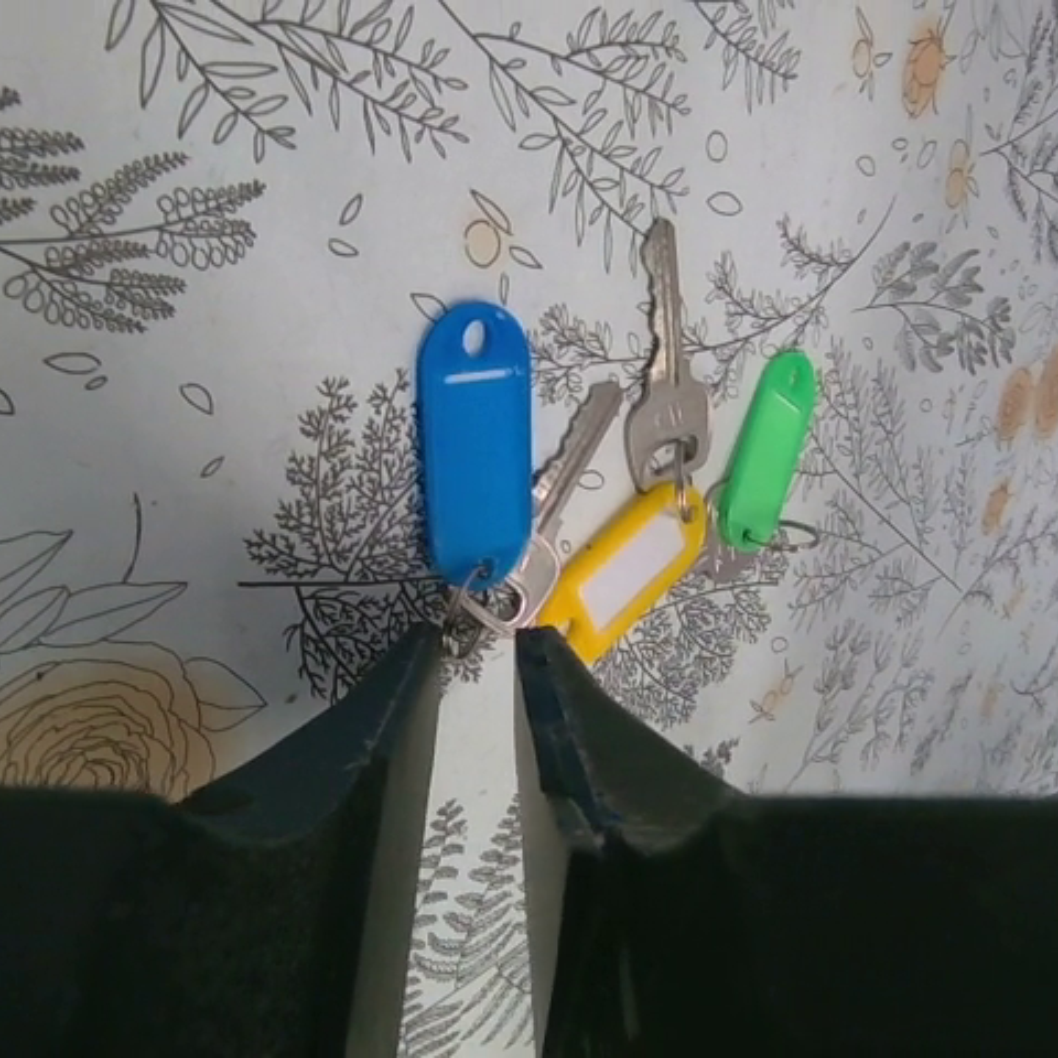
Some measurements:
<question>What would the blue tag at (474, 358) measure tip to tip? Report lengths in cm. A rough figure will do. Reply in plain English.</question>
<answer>Estimated 5 cm.</answer>
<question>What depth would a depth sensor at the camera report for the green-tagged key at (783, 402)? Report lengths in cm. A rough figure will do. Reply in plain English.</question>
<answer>Roughly 20 cm from the viewpoint.</answer>
